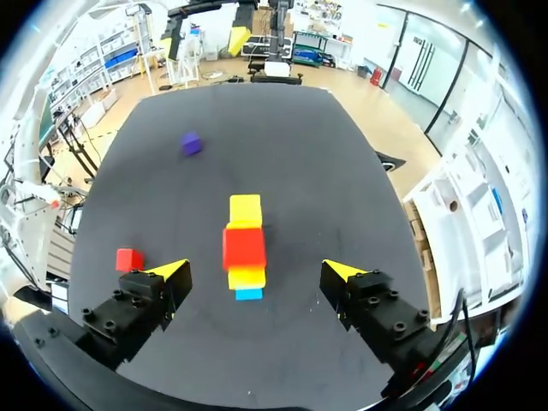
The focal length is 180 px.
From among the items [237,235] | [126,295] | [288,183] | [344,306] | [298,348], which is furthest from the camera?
[288,183]

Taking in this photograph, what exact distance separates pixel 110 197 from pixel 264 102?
0.441 meters

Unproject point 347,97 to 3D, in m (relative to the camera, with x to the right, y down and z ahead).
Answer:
(1.285, -1.557, 2.218)

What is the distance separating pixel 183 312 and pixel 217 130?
0.352 metres

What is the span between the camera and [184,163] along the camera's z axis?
1.039ft

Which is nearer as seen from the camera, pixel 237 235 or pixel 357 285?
pixel 357 285

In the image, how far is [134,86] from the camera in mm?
2212

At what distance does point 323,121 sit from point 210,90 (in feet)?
1.168

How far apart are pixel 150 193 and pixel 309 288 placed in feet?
0.978

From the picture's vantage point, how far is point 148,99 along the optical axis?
18.05 inches

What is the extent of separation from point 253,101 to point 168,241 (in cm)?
40.7

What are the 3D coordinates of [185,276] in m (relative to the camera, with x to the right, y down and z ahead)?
(-0.044, 0.044, 0.090)

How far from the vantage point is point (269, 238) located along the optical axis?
0.254 m

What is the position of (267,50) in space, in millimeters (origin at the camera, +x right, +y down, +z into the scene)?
(90, -2733, 2475)

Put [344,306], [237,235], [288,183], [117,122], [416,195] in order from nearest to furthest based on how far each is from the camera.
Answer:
[344,306], [237,235], [288,183], [416,195], [117,122]

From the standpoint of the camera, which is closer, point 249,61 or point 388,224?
point 388,224

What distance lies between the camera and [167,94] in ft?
1.544

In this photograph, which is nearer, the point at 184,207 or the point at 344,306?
the point at 344,306

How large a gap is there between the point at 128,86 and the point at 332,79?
12.647ft

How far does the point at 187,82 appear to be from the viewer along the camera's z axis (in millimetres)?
2084

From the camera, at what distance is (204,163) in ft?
1.044

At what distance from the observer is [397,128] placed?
6.430ft

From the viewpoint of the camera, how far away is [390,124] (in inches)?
77.77
